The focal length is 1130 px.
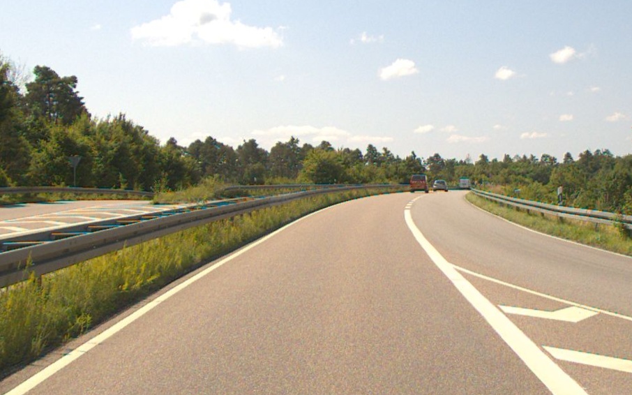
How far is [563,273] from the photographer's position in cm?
1877

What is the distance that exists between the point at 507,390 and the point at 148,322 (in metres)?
4.72

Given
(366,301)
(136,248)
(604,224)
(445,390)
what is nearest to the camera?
(445,390)

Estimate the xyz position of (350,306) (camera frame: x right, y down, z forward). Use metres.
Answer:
(0.41, 1.21, 13.25)

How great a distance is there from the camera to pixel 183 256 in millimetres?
19132

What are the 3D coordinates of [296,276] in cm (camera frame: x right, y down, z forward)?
(-31, 115, 1740)

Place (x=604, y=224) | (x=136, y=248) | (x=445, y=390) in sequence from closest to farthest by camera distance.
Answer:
(x=445, y=390)
(x=136, y=248)
(x=604, y=224)

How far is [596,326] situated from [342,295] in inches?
150

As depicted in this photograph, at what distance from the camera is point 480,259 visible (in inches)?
834

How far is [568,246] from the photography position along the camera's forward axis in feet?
86.7

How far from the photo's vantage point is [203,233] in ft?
76.3

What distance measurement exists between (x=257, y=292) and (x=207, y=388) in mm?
6656

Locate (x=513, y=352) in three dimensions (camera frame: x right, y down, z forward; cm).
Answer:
(173, 129, 981)

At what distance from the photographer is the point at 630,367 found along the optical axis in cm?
906

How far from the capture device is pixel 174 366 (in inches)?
355

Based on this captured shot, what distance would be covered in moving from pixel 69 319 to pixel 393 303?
4080 mm

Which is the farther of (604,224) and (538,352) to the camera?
(604,224)

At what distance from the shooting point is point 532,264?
20.6 metres

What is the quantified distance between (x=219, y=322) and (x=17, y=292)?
2.44 meters

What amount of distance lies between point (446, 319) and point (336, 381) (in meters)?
3.84

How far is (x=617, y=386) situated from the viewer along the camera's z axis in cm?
816

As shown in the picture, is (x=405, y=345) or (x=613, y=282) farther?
(x=613, y=282)

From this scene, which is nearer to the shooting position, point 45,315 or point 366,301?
point 45,315
